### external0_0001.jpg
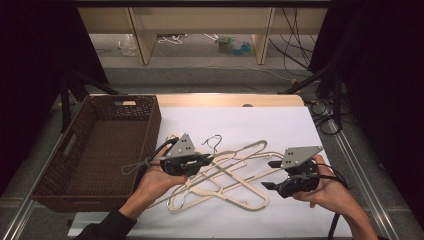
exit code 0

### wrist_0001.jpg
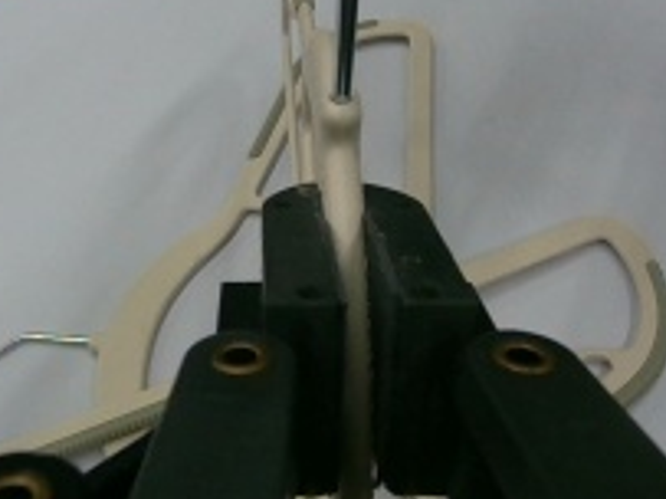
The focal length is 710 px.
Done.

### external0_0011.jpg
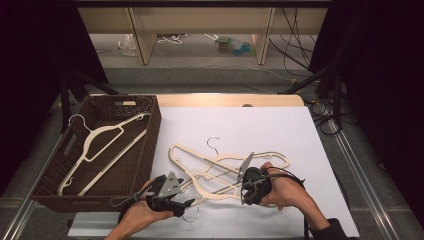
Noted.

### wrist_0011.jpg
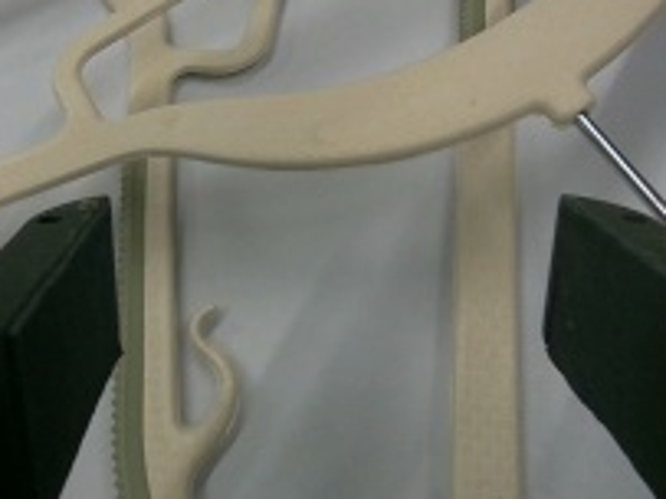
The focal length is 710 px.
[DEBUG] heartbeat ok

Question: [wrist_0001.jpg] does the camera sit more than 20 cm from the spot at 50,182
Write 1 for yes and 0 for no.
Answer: 1

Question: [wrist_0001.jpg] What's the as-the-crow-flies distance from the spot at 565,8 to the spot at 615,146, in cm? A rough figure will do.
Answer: ~11 cm

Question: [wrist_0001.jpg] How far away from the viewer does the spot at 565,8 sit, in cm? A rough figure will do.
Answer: ~41 cm

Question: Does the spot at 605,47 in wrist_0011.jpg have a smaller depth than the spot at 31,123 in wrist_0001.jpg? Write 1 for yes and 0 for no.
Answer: 1

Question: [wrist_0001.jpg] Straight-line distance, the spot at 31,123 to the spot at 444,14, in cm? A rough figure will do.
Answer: ~24 cm

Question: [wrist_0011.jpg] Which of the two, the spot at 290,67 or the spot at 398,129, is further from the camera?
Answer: the spot at 290,67

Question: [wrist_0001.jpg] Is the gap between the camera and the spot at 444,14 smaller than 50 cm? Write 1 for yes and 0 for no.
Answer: 1

